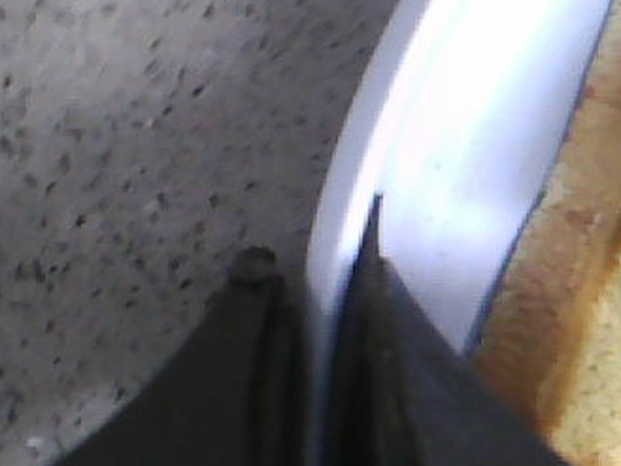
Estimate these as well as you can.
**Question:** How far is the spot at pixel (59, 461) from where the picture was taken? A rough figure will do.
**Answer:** Roughly 7 cm.

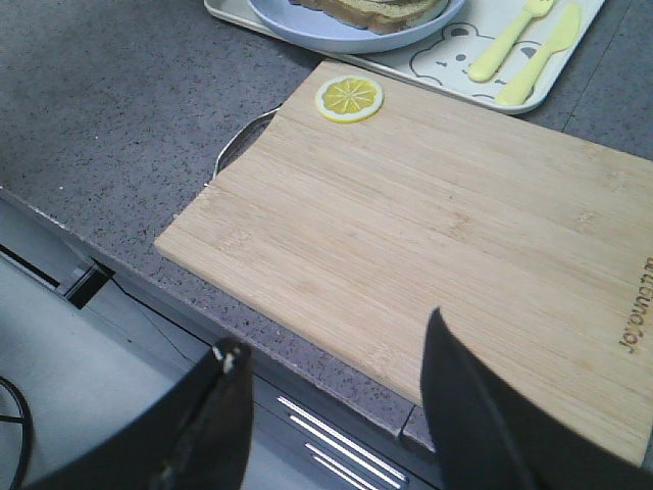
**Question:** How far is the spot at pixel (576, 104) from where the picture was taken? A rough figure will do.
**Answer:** Roughly 43 cm.

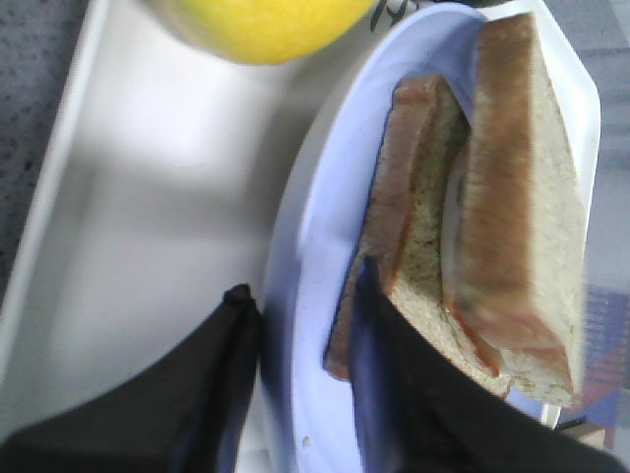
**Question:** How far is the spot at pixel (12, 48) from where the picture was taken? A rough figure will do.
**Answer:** Roughly 12 cm.

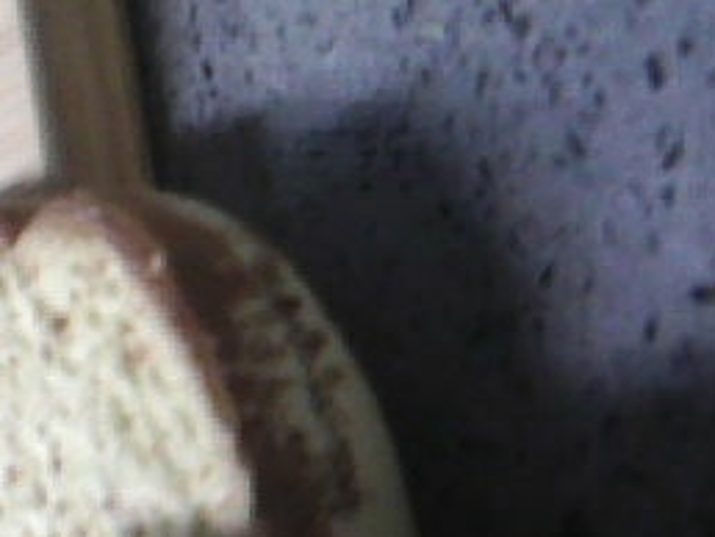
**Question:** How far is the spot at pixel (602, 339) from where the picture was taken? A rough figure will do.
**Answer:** Roughly 12 cm.

